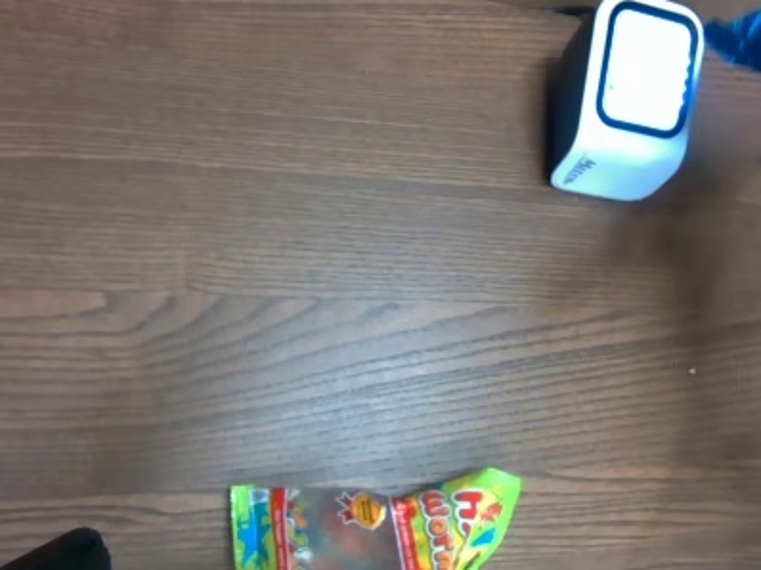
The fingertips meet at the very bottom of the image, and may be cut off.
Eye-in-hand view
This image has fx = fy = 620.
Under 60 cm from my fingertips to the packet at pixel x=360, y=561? yes
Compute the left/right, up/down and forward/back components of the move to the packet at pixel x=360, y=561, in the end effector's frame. 4.0 cm to the left, 19.7 cm down and 19.6 cm forward
